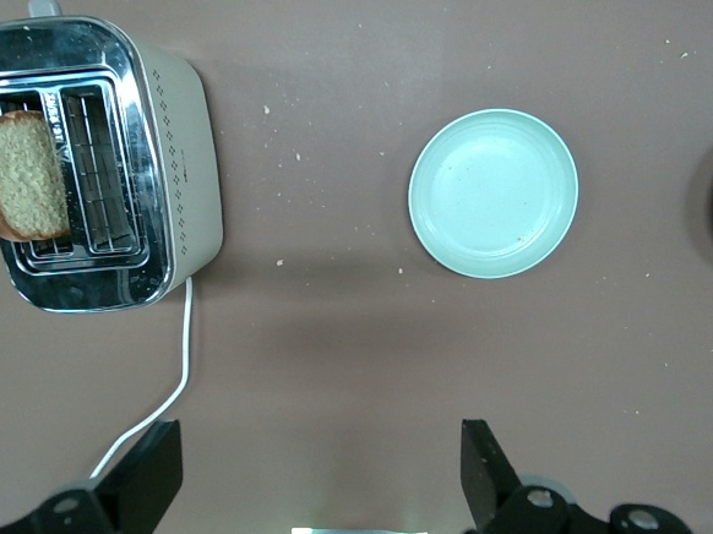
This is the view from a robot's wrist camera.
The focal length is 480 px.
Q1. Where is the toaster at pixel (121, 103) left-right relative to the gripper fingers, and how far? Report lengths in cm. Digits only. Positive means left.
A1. 17.8

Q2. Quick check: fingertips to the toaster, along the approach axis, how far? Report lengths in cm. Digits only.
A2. 23.3

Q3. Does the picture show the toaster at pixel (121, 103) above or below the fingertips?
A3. above

